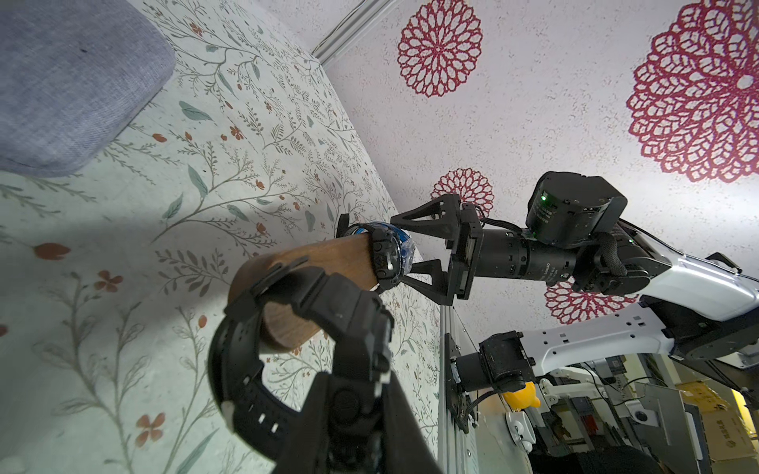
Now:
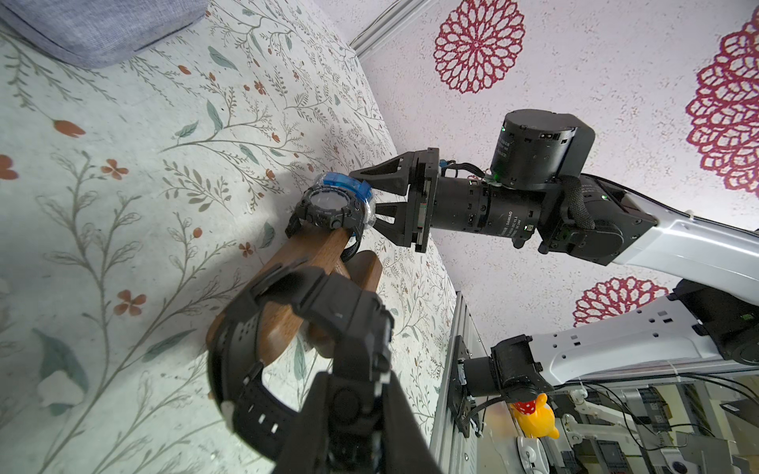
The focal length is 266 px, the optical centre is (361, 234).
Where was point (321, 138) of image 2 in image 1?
[301, 170]
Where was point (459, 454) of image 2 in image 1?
[462, 452]
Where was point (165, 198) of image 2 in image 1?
[164, 294]
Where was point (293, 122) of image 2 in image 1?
[273, 161]
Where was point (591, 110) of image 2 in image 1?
[547, 108]
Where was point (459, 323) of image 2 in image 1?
[446, 321]
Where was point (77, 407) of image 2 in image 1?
out of view
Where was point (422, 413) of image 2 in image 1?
[427, 424]
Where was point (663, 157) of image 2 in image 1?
[610, 148]
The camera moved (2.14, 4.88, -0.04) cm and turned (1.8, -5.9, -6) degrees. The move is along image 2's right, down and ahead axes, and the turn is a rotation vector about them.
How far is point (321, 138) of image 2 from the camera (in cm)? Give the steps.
Match in image 1: (301, 170)
Lens distortion: small
With the camera's turn undone = (301, 170) rotated by (-1.8, 5.9, 6) degrees = (336, 175)
Parallax in y = 175 - 138 = 37 px
Pixels from centre = 175 - 234 = -59 px
Depth = (focal length * move down - pixels from centre * move ahead) / parallax = (266 * 4.88 - (-59) * (-0.04)) / 37 = (1298.08 - 2.36) / 37 = 1295.72 / 37 = 35.0 cm
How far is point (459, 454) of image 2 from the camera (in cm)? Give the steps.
Match in image 1: (462, 452)
Lens distortion: small, but non-square pixels can throw off triangulation
Depth by eye: about 41.7 cm
